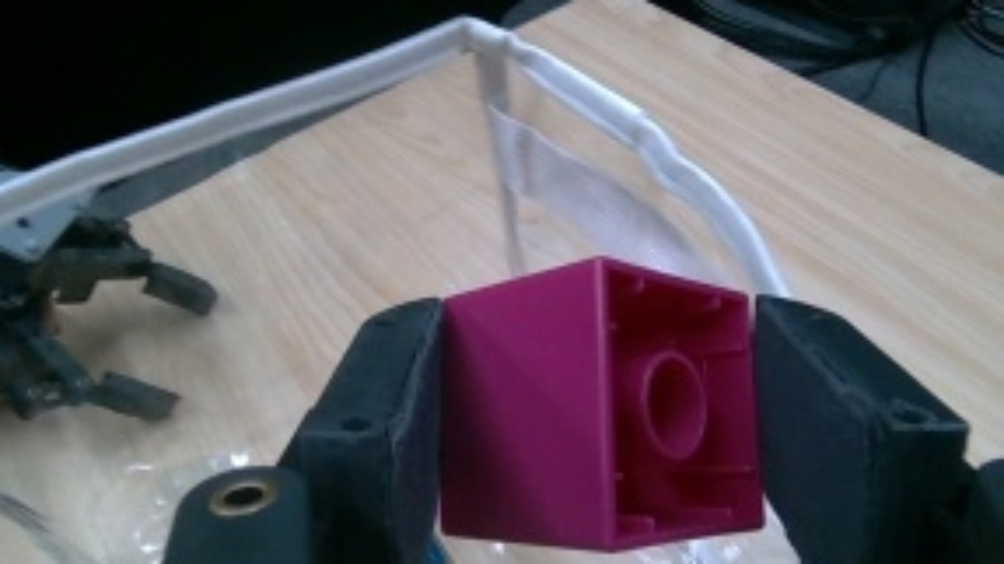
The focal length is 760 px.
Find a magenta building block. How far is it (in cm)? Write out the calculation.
Pixel: (599, 411)
Opposite edges: (601, 260), (601, 548)
Apparent size = 548 - 260 = 288 px
Actual size ≈ 3.3 cm
Distance = focal length * actual size / apparent size = 760 * 3.3 / 288 = 8.7 cm
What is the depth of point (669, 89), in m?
0.576
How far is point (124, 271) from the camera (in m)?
0.430
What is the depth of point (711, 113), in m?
0.552
